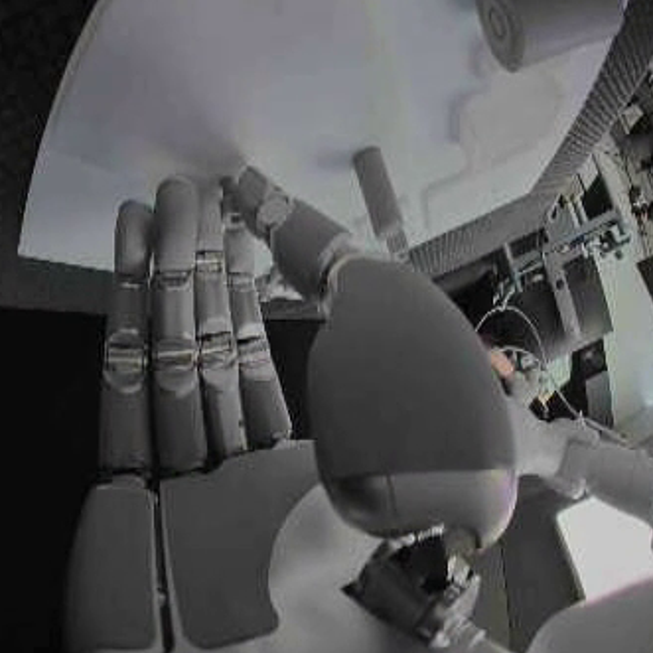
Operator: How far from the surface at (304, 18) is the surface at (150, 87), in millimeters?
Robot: 53 millimeters
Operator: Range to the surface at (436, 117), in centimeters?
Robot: 12.7 centimeters
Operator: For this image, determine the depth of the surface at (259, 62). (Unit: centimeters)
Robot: 6.8 centimeters
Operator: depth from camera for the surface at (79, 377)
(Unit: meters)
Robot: 0.206 meters
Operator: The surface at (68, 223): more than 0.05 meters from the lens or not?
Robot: yes
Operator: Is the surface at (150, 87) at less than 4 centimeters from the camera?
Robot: no
